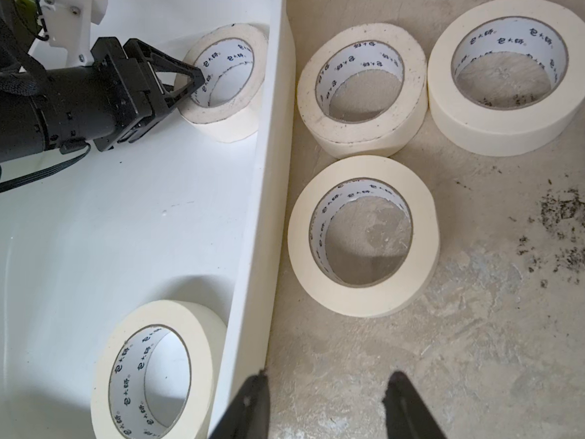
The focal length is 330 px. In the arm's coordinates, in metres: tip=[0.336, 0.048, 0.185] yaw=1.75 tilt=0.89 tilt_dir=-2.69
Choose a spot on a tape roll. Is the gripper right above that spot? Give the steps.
Tape roll: pixel (530, 27)
Spot straight below the gripper: (398, 365)
Offset right in the picture: about 0.127 m
Offset up in the picture: about 0.236 m
Picture right, in the arm's axes = (cos(yaw), sin(yaw)) = (cos(1.75), sin(1.75)) = (-0.178, 0.984)
Picture up, in the arm's axes = (-sin(yaw), cos(yaw)) = (-0.984, -0.178)
Move = offset right * picture right + offset up * picture up = 0.127 * (-0.178, 0.984) + 0.236 * (-0.984, -0.178) = (-0.255, 0.083) m
New position = tip + move = (0.336, 0.048) + (-0.255, 0.083) = (0.081, 0.131) m
Length of the move = sqrt((-0.255)^2 + 0.083^2) = 0.268 m
Lined up (within 0.02 m)? 0.268 >= 0.02, so no
